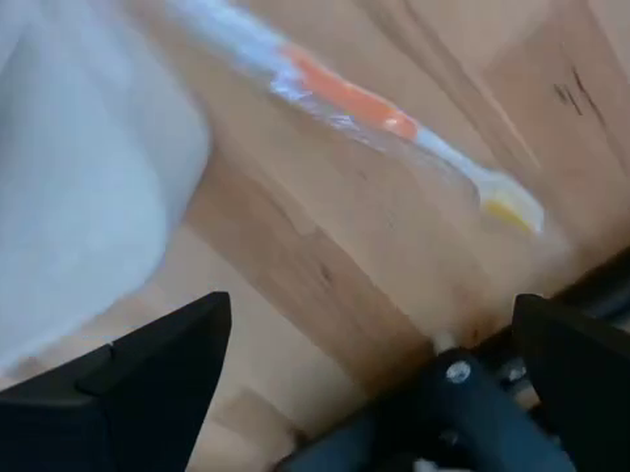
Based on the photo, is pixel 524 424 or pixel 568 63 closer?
pixel 568 63

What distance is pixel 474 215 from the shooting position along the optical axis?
0.612 ft

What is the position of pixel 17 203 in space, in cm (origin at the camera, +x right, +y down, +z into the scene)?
(-12.7, -1.4, 18.7)

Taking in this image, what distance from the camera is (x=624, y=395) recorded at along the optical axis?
0.225ft

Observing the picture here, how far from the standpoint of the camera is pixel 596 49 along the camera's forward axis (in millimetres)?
160

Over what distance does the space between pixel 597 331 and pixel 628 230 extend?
142 millimetres

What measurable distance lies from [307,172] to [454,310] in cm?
9.8

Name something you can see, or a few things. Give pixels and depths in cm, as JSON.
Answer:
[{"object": "orange-handled toothbrush", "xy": [353, 97], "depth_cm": 16.9}]

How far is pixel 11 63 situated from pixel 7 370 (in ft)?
0.50

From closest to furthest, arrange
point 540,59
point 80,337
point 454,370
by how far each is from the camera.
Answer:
point 540,59
point 454,370
point 80,337

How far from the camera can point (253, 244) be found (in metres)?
0.19

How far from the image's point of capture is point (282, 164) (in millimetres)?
180

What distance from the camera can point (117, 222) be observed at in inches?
7.47

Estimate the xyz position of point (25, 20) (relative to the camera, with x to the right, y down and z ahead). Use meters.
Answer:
(-0.105, -0.079, 0.159)

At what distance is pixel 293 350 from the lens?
0.21 meters

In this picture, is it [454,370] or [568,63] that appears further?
[454,370]

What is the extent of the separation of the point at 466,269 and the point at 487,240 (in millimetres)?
17

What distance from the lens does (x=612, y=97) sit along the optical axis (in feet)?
0.55
